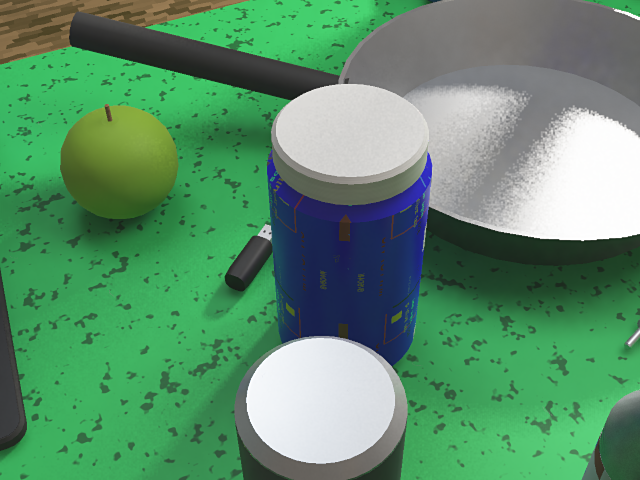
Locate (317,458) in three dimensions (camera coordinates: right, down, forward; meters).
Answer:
(-0.001, 0.063, 0.246)

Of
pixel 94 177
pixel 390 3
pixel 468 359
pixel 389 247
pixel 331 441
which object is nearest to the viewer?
pixel 331 441

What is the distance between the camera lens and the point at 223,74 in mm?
526

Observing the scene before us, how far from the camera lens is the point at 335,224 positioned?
0.34m

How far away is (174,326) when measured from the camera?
45.1cm

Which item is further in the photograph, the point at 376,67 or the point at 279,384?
the point at 376,67

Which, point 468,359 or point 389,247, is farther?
point 468,359

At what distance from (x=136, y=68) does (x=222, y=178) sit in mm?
139

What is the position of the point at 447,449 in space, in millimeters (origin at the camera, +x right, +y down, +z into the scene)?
(59, 97, 399)

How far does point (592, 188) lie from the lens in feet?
1.69

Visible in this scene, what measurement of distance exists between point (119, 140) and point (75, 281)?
3.21 inches

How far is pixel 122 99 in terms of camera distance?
590mm

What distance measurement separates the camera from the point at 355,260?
1.177 ft

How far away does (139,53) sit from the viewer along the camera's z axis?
525 mm

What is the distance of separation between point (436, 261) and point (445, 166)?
0.08m

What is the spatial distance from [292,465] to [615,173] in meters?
0.35

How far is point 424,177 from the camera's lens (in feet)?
1.17
